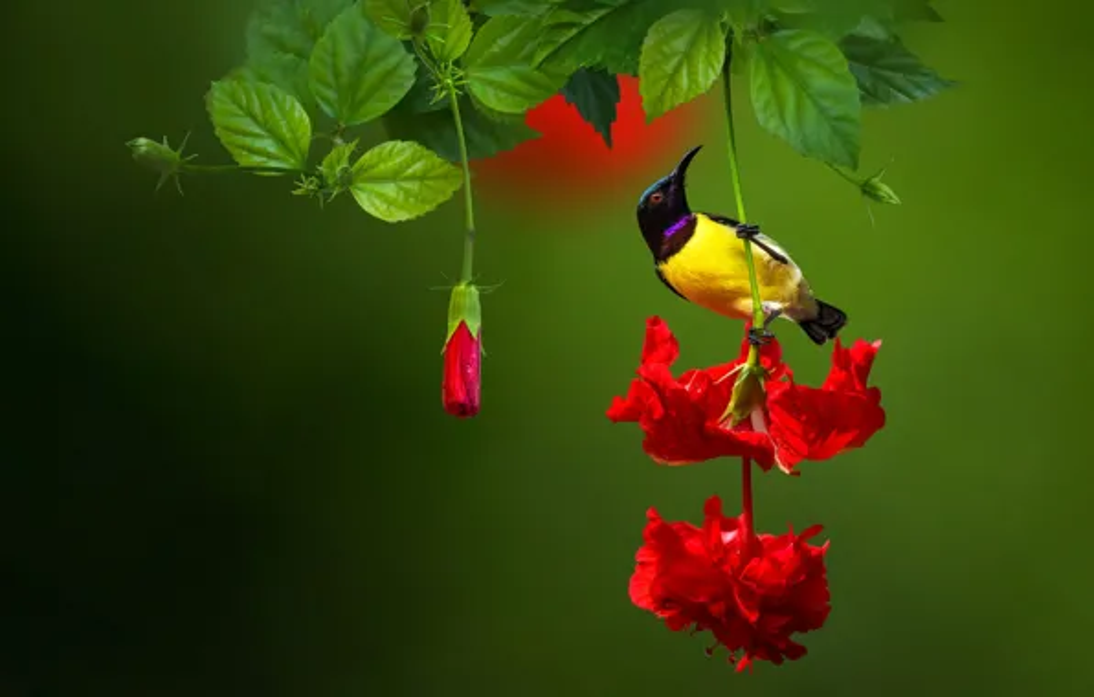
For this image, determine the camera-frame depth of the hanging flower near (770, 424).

Its depth is about 0.650 meters.

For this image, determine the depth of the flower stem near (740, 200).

Its depth is about 0.646 meters.

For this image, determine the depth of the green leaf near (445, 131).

Its depth is about 0.771 meters.

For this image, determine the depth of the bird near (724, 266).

Its depth is about 0.656 meters.

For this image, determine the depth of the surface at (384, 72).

Its depth is about 0.724 meters.

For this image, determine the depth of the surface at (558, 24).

Its depth is about 0.662 meters.

